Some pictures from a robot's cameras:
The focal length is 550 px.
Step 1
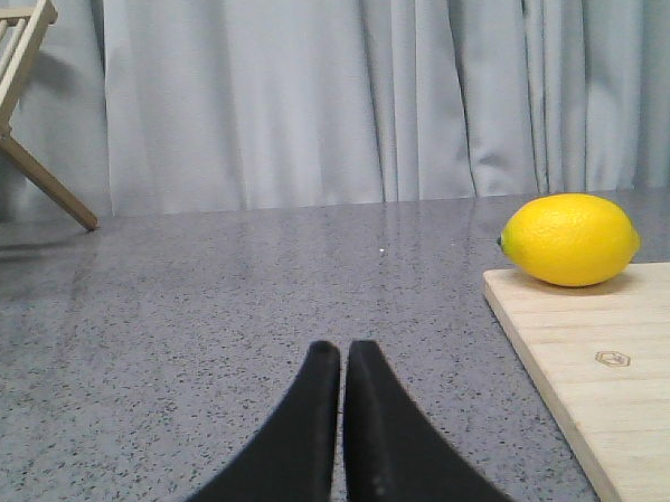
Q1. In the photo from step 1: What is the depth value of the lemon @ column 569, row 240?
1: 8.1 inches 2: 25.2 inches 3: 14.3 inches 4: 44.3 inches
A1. 3: 14.3 inches

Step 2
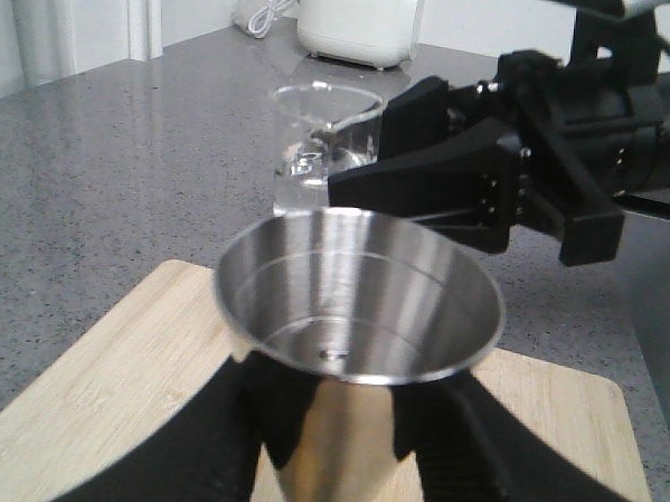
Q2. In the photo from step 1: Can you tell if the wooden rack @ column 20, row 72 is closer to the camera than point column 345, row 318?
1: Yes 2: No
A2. 2: No

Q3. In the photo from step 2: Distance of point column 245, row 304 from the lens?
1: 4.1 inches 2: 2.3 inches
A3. 1: 4.1 inches

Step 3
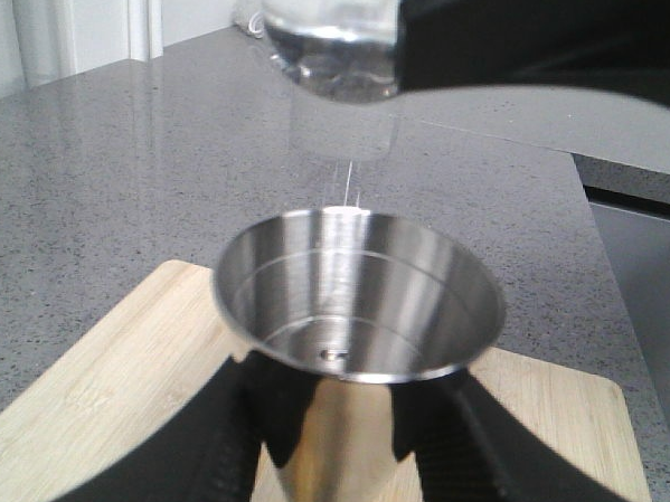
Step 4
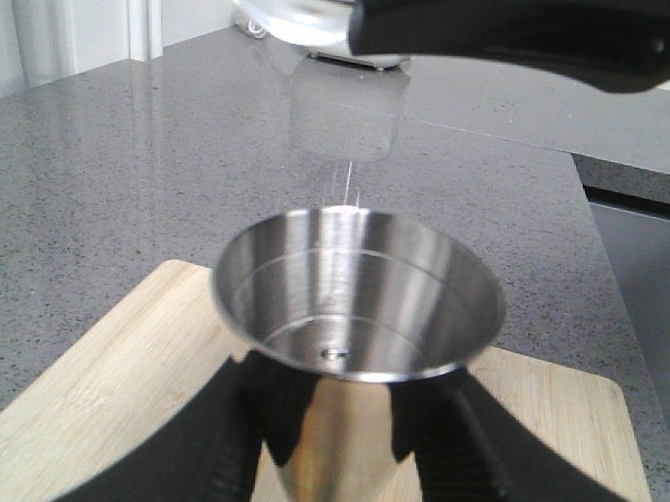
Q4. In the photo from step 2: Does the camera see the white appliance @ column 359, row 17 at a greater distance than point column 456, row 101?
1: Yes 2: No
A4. 1: Yes

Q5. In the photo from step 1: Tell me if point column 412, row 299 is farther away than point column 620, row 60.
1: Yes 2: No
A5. 2: No

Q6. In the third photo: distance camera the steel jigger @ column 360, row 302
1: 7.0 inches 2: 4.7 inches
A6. 2: 4.7 inches

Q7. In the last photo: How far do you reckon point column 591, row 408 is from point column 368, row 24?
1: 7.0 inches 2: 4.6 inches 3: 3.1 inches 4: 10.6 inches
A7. 4: 10.6 inches

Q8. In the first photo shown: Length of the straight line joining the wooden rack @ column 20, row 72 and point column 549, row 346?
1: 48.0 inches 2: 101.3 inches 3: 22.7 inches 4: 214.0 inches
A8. 3: 22.7 inches

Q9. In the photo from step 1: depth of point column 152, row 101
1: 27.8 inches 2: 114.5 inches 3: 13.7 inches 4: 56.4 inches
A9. 1: 27.8 inches

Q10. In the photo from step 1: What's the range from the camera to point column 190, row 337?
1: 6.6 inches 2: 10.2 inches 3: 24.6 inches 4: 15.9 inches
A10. 4: 15.9 inches

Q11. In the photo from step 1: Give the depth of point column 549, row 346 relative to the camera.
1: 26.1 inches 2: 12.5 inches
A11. 2: 12.5 inches

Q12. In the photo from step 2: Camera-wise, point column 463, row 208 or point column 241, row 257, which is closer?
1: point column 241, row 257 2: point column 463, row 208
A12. 1: point column 241, row 257

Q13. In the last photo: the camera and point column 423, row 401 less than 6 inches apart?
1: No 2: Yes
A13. 2: Yes

